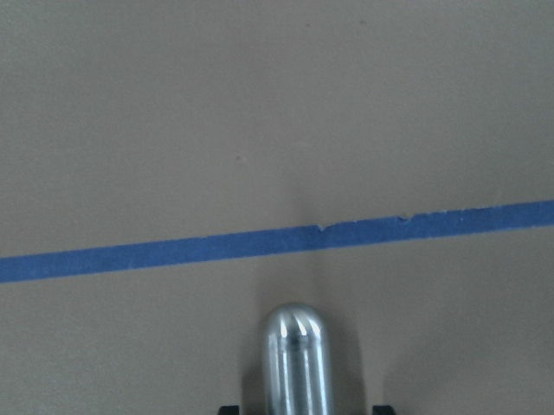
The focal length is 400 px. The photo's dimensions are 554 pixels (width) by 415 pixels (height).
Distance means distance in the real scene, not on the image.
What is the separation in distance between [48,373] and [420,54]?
193mm

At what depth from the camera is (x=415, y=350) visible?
0.515ft

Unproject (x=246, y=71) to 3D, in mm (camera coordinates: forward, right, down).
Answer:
(157, -12, -54)

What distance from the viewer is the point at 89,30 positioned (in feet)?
0.52

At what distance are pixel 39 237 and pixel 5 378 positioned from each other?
2.30 inches

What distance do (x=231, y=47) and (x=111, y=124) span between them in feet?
0.18

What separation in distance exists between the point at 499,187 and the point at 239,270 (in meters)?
0.11

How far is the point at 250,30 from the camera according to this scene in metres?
0.16

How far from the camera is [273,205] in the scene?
158 millimetres

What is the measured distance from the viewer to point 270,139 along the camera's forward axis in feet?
0.52

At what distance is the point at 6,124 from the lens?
15.9 centimetres

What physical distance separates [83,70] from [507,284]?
18.6 centimetres

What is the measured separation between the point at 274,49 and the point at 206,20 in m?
0.03

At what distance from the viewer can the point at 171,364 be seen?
15.9cm

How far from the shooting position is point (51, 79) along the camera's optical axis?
0.520 ft

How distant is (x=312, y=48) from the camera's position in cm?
15.7

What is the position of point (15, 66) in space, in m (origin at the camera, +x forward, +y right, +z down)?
(0.159, -0.104, -0.057)

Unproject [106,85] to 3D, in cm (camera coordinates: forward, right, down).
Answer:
(15.8, -6.7, -4.9)
